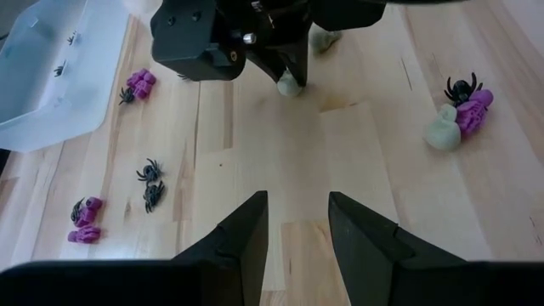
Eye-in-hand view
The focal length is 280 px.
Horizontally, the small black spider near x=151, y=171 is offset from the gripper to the left.
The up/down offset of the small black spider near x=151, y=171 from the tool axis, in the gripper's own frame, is 6.1 cm down.
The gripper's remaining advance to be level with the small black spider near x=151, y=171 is 17.3 cm.
